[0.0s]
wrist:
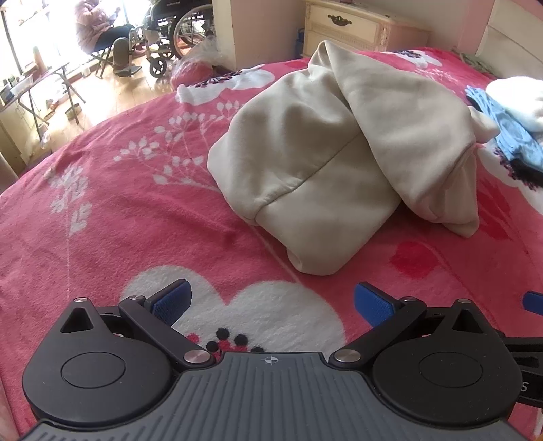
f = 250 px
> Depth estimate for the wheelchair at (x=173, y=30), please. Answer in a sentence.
The z-distance from the camera to the wheelchair at (x=173, y=30) is 122.5 centimeters.
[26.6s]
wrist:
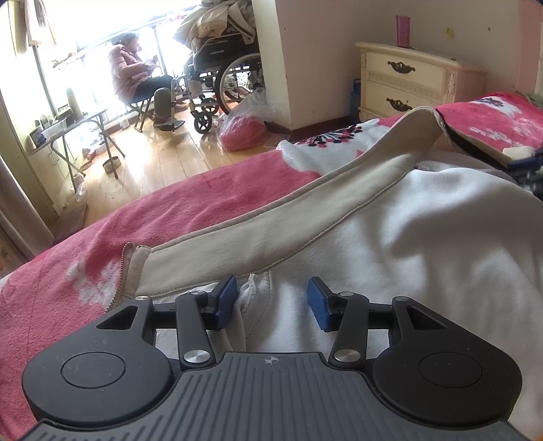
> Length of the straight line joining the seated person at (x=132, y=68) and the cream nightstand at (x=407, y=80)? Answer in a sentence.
A straight line from the seated person at (x=132, y=68) to the cream nightstand at (x=407, y=80) would be 207.5 centimeters long.
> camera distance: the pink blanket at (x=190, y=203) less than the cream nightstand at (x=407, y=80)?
yes
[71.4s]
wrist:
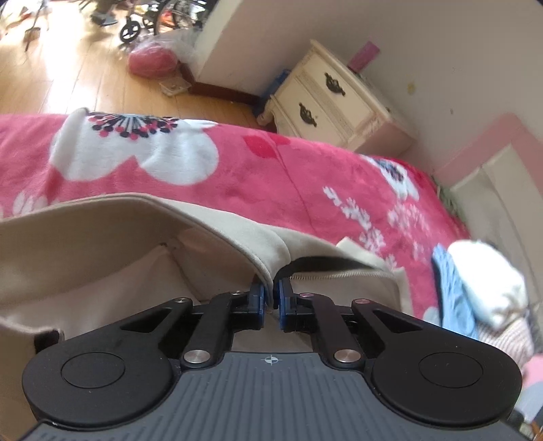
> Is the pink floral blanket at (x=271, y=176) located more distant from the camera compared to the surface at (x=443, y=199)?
no
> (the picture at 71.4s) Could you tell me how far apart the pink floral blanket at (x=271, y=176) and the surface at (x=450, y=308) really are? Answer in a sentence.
Taking depth into account, the pink floral blanket at (x=271, y=176) and the surface at (x=450, y=308) are 42.0 centimeters apart.
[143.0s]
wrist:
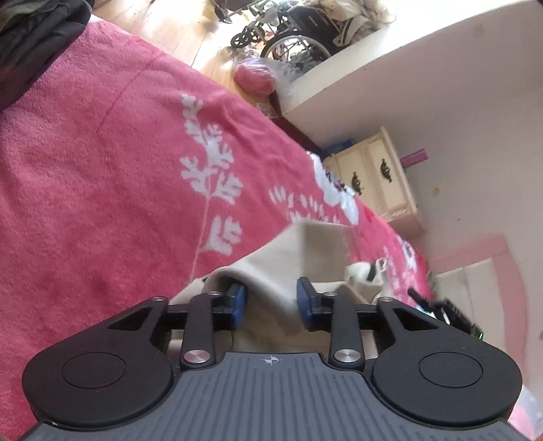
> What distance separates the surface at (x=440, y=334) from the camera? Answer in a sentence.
In this image, the depth of the surface at (x=440, y=334) is roughly 6.4 centimeters.
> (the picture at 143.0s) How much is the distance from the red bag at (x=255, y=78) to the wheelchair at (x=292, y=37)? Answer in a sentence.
Going straight from the red bag at (x=255, y=78) to the wheelchair at (x=292, y=37) covers 42.9 centimeters.
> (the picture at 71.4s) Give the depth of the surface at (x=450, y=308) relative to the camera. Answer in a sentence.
Along the camera's viewing axis, the surface at (x=450, y=308) is 38.9 centimeters out.
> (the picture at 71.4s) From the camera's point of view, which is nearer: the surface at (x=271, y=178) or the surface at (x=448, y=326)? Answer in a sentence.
Of the surface at (x=271, y=178) and the surface at (x=448, y=326), the camera is closer to the surface at (x=271, y=178).
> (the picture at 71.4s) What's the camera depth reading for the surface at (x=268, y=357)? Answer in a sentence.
Looking through the camera, the surface at (x=268, y=357) is about 6.2 centimeters away.
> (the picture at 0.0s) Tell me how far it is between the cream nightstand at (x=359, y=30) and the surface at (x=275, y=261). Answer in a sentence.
The estimated distance from the surface at (x=275, y=261) to the cream nightstand at (x=359, y=30) is 112.8 centimeters.
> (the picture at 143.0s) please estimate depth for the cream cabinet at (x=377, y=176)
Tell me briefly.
The depth of the cream cabinet at (x=377, y=176) is 130.1 centimeters.
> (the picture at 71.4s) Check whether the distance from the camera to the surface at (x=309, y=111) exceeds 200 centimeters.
no
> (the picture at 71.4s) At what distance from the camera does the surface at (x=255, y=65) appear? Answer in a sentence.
Looking through the camera, the surface at (x=255, y=65) is about 113.7 centimeters away.
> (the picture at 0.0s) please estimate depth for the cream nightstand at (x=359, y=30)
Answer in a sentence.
The picture puts the cream nightstand at (x=359, y=30) at a depth of 82.8 centimeters.
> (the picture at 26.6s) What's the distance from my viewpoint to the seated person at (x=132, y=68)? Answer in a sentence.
Relative to the camera, the seated person at (x=132, y=68) sits at a depth of 163.8 centimeters.
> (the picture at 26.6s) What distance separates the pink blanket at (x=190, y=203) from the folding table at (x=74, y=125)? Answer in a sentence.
The distance of the pink blanket at (x=190, y=203) from the folding table at (x=74, y=125) is about 142.4 centimeters.
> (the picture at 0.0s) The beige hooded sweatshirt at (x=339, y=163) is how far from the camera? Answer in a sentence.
Along the camera's viewing axis, the beige hooded sweatshirt at (x=339, y=163) is 25.4 centimeters out.
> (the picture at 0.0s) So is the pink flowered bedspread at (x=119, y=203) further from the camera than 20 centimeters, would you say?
yes
